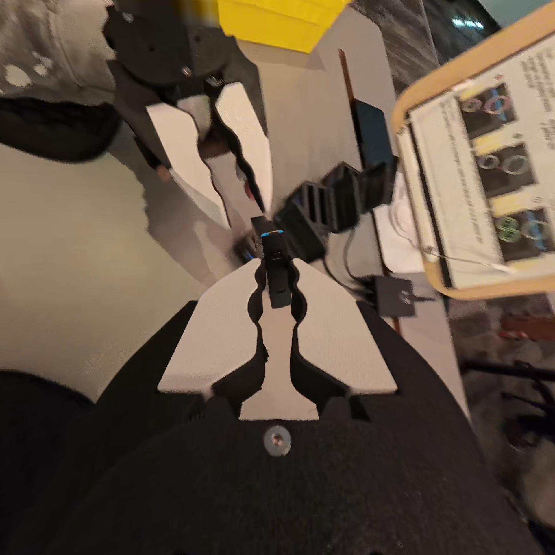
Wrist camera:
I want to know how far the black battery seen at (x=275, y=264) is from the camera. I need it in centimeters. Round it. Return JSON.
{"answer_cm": 14}

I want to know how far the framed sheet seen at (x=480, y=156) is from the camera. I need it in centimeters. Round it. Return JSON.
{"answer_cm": 31}

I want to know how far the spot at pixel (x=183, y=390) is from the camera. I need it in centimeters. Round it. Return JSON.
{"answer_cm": 6}

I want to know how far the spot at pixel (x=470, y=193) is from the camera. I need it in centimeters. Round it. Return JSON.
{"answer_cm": 32}

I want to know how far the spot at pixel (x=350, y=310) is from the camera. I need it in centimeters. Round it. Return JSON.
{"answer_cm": 9}

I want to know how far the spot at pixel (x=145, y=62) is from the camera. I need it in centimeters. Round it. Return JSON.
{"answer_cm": 15}

